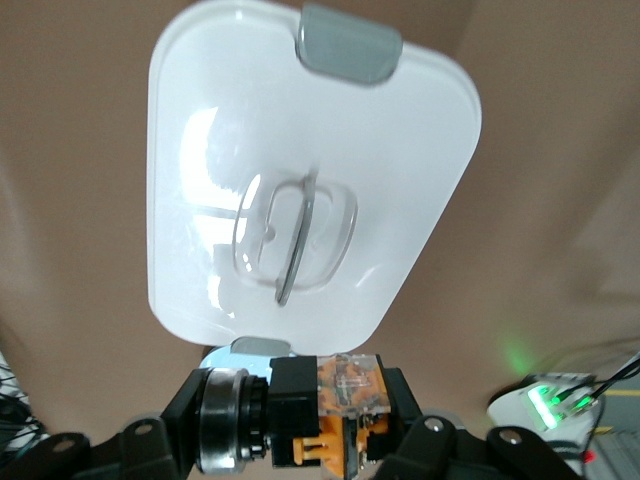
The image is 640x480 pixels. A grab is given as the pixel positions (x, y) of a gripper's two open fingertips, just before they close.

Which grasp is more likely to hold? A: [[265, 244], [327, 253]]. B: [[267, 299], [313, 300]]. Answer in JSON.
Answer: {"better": "A", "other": "off_balance"}

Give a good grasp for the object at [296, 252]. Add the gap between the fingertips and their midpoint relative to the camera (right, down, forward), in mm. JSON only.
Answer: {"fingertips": [[278, 251], [313, 256]], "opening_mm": 31, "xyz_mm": [-23, 11, 343]}

